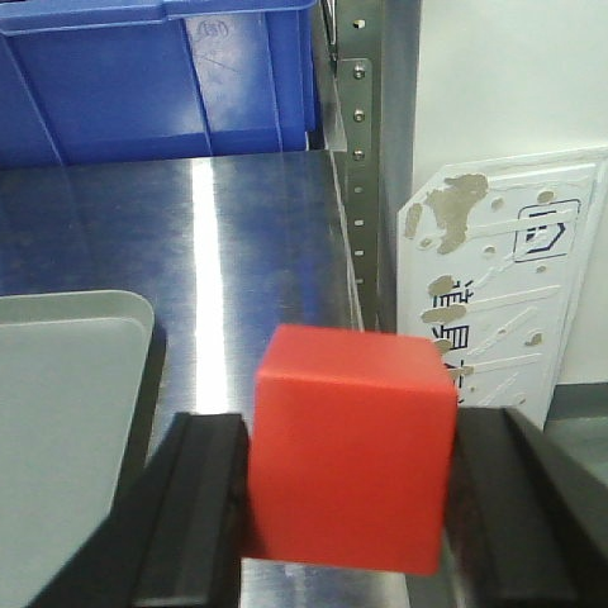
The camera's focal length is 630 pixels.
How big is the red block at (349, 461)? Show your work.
Physical size ≈ 4.1 cm
Edges: (340, 565), (362, 333)
Size in the image = √((362 − 340)² + (565 − 333)²) = 233 px
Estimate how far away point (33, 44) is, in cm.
49.9
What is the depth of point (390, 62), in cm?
81.3
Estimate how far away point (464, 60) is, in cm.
76.0
